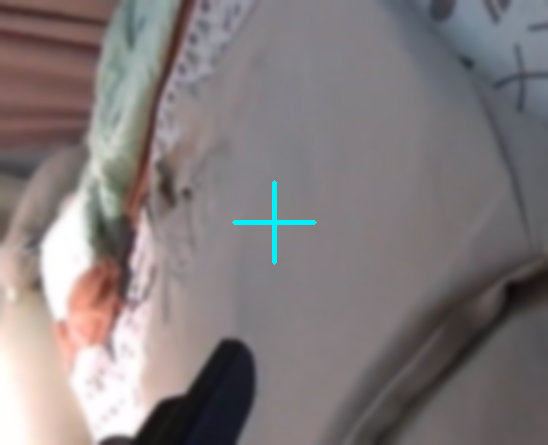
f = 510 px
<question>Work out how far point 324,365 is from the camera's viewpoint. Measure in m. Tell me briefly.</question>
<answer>Measured from the camera, point 324,365 is 0.187 m away.</answer>
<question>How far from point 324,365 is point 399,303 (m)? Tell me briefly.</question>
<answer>A string stretched from point 399,303 to point 324,365 would measure 0.053 m.</answer>
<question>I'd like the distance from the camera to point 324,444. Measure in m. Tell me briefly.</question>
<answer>Point 324,444 appears at a camera distance of 0.176 m.</answer>
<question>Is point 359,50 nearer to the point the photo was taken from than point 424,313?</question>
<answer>No.</answer>
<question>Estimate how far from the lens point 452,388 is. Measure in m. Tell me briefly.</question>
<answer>From the lens, point 452,388 is about 0.136 m away.</answer>
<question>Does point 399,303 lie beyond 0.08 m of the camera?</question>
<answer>Yes.</answer>
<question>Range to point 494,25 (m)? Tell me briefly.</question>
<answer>Measured from the camera, point 494,25 is 0.144 m away.</answer>
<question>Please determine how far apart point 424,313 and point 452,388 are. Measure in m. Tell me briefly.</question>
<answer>Point 424,313 and point 452,388 are 0.025 m apart.</answer>
